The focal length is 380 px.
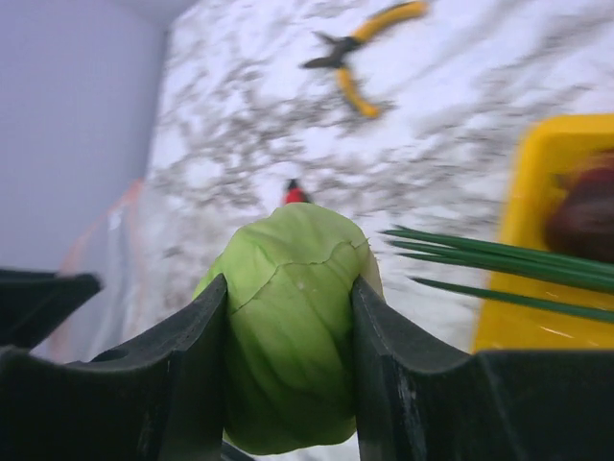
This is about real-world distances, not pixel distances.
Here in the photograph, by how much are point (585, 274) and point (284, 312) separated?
156 mm

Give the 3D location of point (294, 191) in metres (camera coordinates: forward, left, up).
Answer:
(0.419, 0.017, 0.045)

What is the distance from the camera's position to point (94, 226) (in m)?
0.71

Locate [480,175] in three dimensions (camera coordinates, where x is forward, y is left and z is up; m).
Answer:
(0.296, -0.135, 0.045)

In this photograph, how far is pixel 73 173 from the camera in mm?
687

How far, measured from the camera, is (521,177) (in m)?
0.22

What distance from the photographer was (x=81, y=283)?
13.29 inches

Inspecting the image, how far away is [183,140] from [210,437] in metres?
0.63

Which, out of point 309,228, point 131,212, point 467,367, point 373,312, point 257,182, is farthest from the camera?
point 131,212

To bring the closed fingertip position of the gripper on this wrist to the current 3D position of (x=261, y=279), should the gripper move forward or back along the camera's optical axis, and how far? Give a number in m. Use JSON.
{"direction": "back", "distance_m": 0.033}

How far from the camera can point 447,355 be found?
0.07m

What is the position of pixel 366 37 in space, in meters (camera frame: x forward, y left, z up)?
(0.393, -0.059, 0.204)

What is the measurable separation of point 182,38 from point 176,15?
7.9 centimetres

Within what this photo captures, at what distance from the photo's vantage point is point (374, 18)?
1.250 ft

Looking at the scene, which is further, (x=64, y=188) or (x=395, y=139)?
(x=64, y=188)

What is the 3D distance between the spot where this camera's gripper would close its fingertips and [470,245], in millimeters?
109

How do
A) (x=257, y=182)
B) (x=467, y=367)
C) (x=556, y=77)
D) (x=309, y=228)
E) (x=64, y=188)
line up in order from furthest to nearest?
1. (x=64, y=188)
2. (x=257, y=182)
3. (x=556, y=77)
4. (x=309, y=228)
5. (x=467, y=367)

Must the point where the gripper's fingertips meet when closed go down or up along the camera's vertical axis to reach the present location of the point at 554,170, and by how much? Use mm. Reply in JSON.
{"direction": "up", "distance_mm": 56}

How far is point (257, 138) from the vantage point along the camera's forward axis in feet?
1.66

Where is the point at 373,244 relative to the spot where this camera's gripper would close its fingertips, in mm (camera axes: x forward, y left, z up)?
(204, -66, 9)

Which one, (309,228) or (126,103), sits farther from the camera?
(126,103)

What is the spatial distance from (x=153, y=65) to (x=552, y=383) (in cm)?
92.7

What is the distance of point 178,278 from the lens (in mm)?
589

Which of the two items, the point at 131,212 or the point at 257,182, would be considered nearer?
the point at 257,182

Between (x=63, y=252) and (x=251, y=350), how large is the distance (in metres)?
0.71

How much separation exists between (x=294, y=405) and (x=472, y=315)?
21.6cm

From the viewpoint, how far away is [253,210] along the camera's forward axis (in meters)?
0.49
